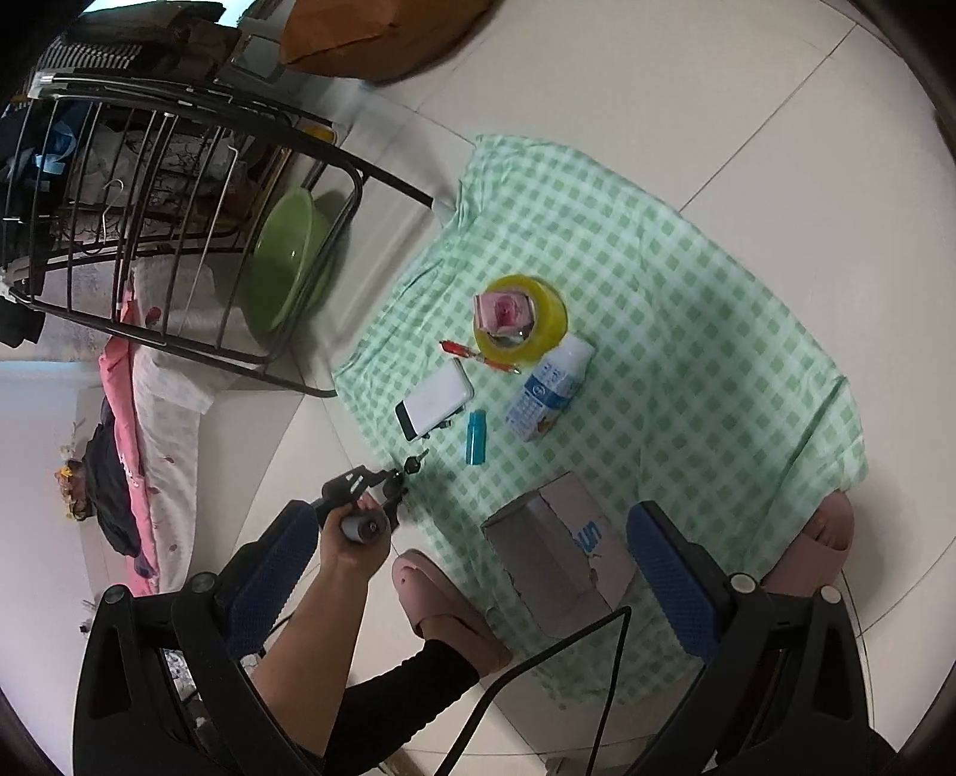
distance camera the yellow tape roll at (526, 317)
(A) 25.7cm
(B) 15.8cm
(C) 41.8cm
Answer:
(C)
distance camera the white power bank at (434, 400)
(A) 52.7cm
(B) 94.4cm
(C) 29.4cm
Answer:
(A)
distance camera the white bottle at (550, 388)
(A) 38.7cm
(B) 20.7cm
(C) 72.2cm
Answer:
(A)
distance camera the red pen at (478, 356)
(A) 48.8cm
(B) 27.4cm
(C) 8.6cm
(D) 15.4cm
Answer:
(A)
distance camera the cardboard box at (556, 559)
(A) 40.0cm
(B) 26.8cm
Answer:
(A)
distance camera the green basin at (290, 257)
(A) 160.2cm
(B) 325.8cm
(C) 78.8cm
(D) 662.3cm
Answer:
(C)
